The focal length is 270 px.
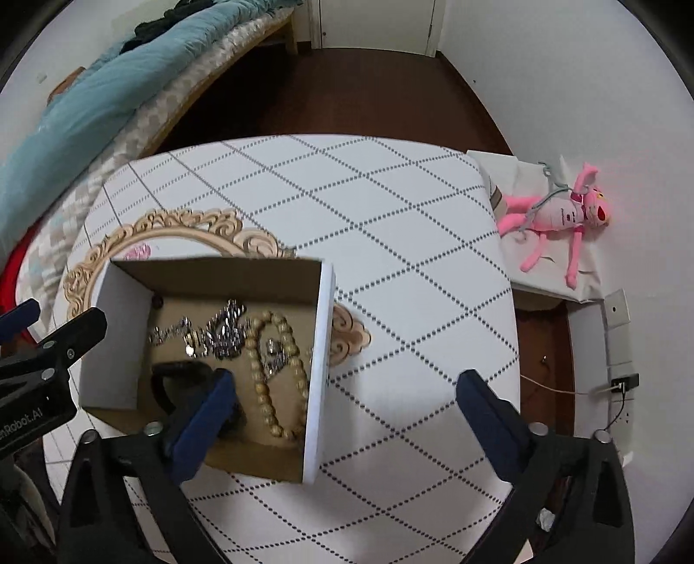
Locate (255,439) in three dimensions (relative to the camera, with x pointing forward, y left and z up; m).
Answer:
(0.174, 0.068, -0.110)

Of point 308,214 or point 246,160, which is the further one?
point 246,160

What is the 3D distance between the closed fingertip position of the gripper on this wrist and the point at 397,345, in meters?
0.084

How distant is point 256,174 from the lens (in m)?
0.266

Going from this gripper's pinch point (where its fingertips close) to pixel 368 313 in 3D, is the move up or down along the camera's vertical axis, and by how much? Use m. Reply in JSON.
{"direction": "up", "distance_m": 0.021}

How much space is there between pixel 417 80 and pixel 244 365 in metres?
1.733

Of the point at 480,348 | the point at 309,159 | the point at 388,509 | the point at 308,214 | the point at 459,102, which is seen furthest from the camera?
the point at 459,102

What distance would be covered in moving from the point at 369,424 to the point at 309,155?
27.9cm

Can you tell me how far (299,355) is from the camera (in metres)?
0.197

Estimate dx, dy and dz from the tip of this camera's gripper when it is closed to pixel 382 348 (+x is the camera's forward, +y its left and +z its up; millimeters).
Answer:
(74, -28, -5)

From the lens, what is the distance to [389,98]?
106.7 centimetres

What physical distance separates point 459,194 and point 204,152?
32.4 centimetres

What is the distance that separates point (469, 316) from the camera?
210 millimetres

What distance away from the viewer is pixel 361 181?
0.262 m

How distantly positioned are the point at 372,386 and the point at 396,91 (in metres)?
1.480

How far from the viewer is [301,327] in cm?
20.5

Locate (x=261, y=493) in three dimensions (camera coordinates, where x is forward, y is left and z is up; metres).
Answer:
(0.159, 0.065, -0.155)

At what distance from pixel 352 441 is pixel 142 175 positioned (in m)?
0.425

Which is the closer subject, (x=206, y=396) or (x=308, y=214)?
(x=206, y=396)

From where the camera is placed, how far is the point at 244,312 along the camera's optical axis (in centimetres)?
20.8

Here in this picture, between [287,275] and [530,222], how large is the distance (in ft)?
2.122

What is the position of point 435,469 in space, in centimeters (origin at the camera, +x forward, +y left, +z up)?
(16.7, -7.1, -13.6)

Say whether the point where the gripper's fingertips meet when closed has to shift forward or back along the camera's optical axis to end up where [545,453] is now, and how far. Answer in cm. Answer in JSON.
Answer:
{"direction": "back", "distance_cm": 7.9}

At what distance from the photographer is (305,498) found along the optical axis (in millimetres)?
160

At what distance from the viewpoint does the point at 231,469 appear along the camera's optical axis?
0.109m

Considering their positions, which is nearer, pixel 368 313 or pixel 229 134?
pixel 368 313

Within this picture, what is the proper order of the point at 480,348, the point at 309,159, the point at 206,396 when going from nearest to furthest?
1. the point at 206,396
2. the point at 480,348
3. the point at 309,159
